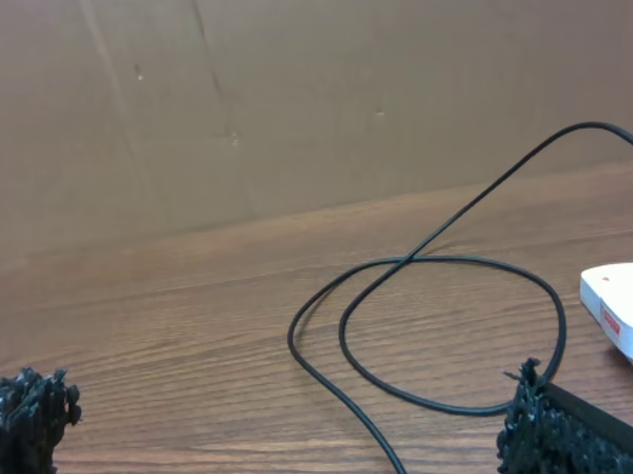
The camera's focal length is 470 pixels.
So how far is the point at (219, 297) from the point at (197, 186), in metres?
approximately 0.217 m
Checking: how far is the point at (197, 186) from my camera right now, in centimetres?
approximately 64.6 cm
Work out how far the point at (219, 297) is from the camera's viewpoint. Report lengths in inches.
approximately 19.3 in
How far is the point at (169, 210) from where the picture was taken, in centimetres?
approximately 66.5 cm
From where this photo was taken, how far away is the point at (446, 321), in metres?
approximately 0.385 m
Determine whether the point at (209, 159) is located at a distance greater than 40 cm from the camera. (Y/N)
Y
